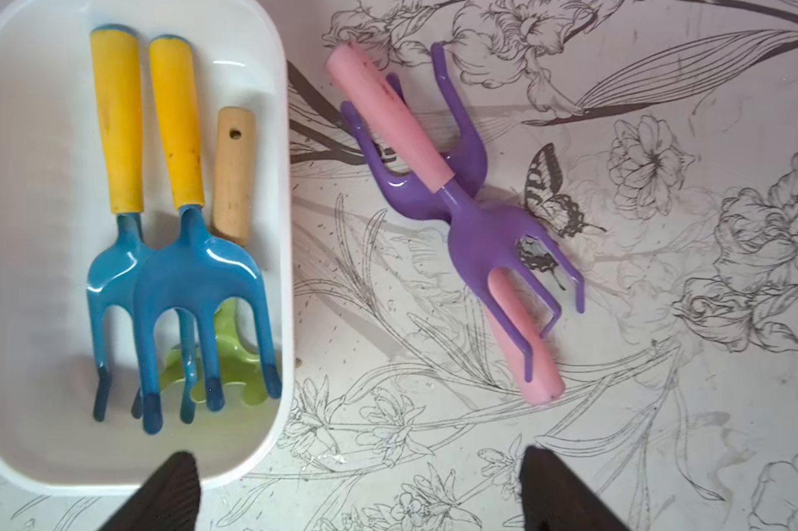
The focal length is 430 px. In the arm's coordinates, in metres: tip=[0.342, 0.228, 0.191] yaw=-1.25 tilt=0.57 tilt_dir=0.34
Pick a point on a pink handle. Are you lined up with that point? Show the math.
Pink handle: pixel (351, 69)
Going straight down, the gripper lands at: (365, 350)
Error right in the image ~ -0.008 m
Error up in the image ~ 0.157 m
Image right, in the arm's axes = (cos(yaw), sin(yaw)) = (cos(-1.25), sin(-1.25)) = (0.315, -0.949)
Image up, in the arm's axes = (-sin(yaw), cos(yaw)) = (0.949, 0.315)
Move = error right * image right + error up * image up = -0.008 * (0.315, -0.949) + 0.157 * (0.949, 0.315) = (0.146, 0.057) m
Goal = tip + move = (0.342, 0.228) + (0.146, 0.057) = (0.488, 0.285) m
Distance to move = sqrt(0.146**2 + 0.057**2) = 0.157 m
Lined up (within 0.02 m)? 0.157 >= 0.02, so no
